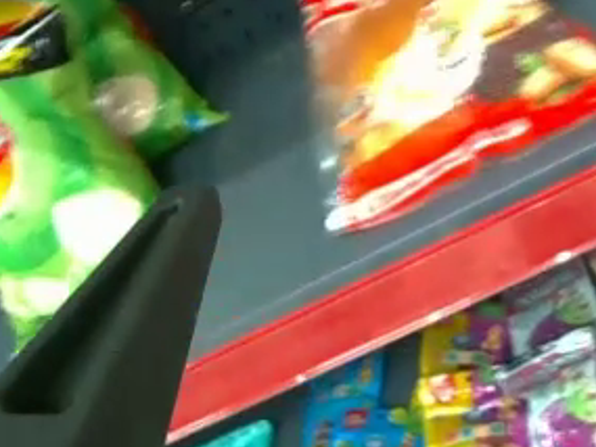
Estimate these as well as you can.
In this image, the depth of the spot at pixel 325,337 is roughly 39 cm.
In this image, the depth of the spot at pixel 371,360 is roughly 86 cm.
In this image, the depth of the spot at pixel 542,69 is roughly 33 cm.
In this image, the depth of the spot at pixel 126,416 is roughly 9 cm.
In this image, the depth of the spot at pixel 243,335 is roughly 40 cm.
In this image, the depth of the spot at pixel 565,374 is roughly 66 cm.
